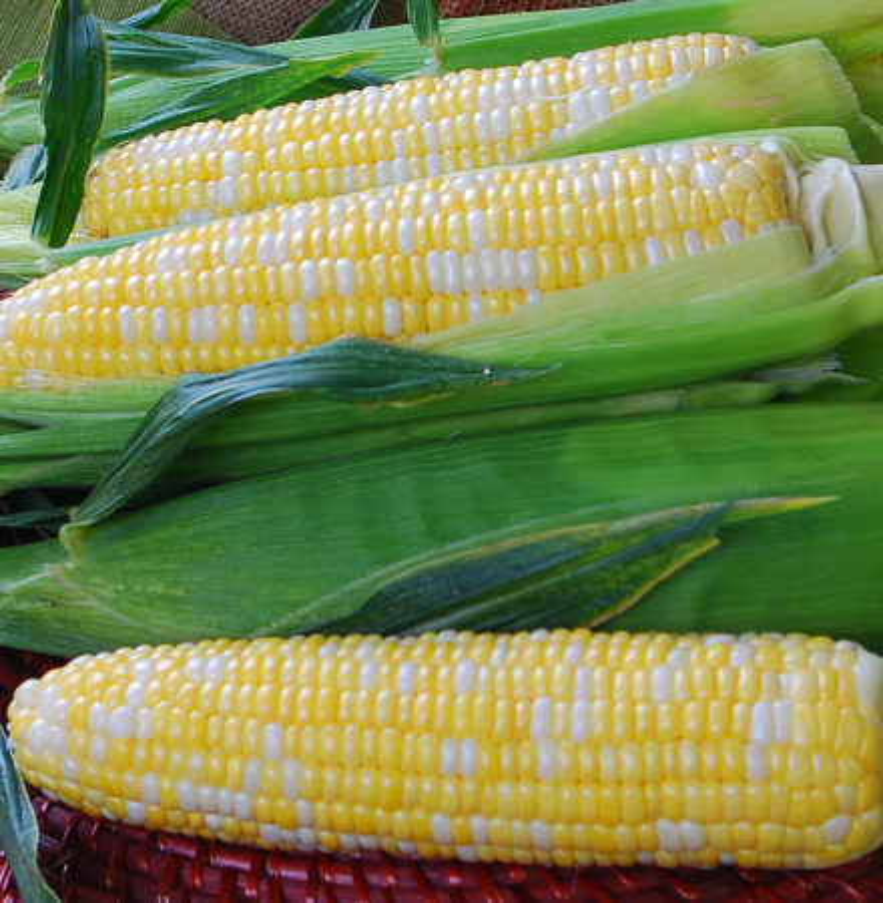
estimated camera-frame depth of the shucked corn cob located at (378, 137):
359 mm
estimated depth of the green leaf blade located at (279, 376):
311 mm
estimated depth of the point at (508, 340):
313 mm
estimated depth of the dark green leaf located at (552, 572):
301 mm
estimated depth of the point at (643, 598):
303 mm
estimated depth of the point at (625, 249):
315 mm
